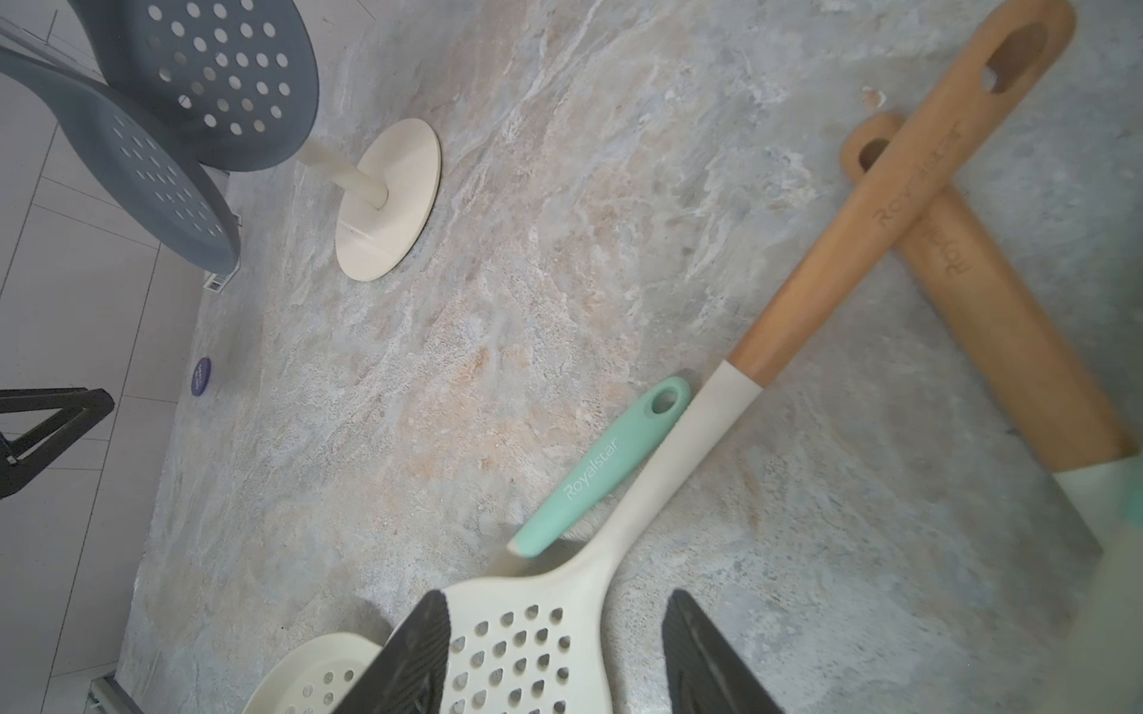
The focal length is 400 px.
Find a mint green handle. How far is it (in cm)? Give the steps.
Location: (640, 427)
Edges: (516, 554), (686, 383)
Span in the image = sqrt((686 - 516)^2 + (554 - 383)^2) = 241 px
Real span ≈ 12.1 cm
Distance = focal length * real span / span in the image = 400 * 12.1 / 241 = 20.1 cm
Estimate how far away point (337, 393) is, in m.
0.349
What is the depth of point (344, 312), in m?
0.369
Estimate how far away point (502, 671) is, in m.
0.201
